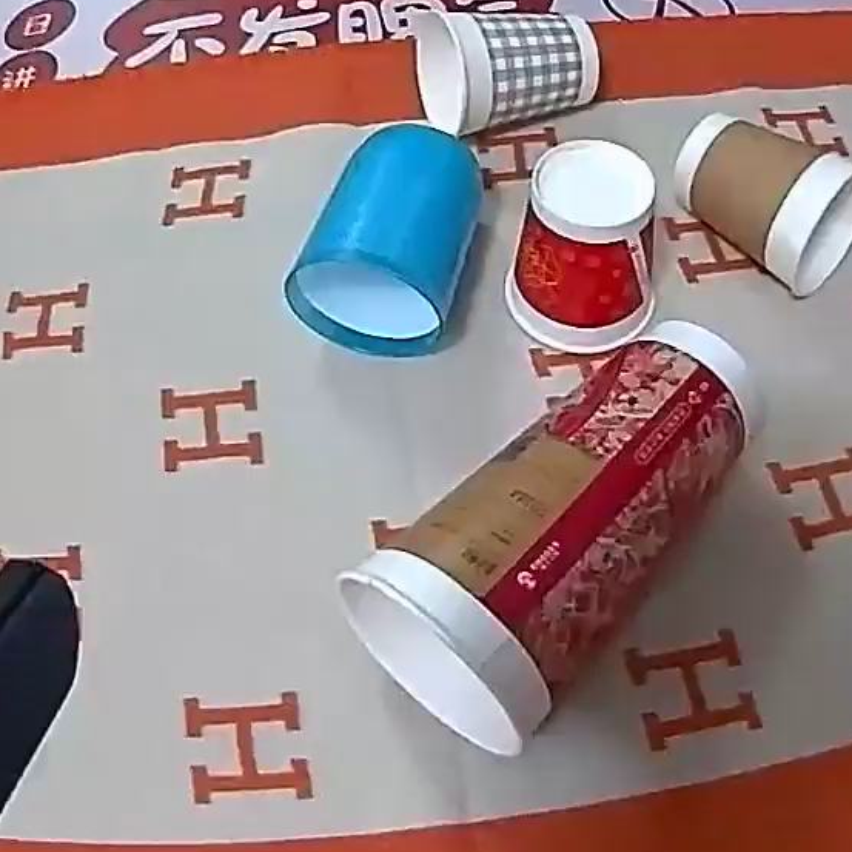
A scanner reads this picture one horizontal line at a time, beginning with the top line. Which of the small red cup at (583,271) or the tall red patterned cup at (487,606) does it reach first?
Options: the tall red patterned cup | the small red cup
the small red cup
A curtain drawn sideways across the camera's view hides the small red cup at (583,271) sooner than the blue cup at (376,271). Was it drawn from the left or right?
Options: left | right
right
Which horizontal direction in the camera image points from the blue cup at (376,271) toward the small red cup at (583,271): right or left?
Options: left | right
right
